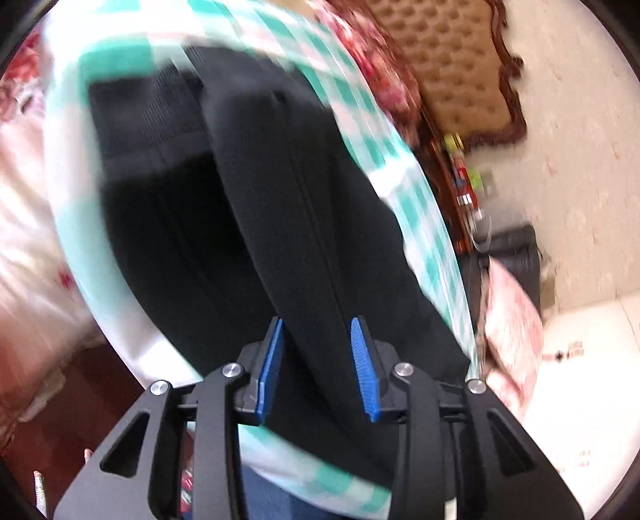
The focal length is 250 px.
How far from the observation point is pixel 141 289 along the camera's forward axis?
0.10 meters

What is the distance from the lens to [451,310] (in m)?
0.47

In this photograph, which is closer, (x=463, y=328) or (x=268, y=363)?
(x=268, y=363)

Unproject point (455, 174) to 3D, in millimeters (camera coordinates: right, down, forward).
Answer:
(709, -465, 1090)

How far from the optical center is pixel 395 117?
2.930 ft

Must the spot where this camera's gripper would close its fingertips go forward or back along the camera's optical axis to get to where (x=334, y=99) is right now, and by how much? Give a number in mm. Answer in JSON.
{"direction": "forward", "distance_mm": 151}

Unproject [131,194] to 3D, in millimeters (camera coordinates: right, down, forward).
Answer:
(-93, -34, 92)

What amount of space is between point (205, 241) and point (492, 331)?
0.99m

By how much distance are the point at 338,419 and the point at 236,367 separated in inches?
4.11

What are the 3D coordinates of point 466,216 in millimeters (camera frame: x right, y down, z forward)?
(776, -251, 1127)

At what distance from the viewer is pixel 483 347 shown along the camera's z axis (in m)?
0.81

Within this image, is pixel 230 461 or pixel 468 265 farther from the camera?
pixel 468 265

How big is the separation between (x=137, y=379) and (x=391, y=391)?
0.385 feet

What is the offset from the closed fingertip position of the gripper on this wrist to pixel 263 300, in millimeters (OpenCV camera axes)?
(-31, -14, 3)

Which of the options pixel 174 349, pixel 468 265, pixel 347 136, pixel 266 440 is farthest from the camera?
pixel 468 265

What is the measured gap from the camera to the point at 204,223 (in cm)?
12.1

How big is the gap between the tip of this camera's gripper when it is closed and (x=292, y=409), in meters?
0.06

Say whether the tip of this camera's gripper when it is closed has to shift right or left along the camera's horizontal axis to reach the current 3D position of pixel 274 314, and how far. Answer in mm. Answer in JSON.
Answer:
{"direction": "left", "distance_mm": 25}

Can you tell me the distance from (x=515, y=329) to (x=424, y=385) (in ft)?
3.49

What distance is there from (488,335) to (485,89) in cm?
125.7

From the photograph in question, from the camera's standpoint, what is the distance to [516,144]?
3.190 ft

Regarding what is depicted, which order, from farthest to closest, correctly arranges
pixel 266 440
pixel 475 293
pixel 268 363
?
1. pixel 475 293
2. pixel 266 440
3. pixel 268 363

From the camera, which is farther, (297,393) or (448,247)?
(448,247)

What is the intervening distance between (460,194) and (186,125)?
1.31 meters

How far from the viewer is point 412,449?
0.04 meters

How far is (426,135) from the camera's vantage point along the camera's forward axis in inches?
46.88

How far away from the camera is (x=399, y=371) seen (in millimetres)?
72
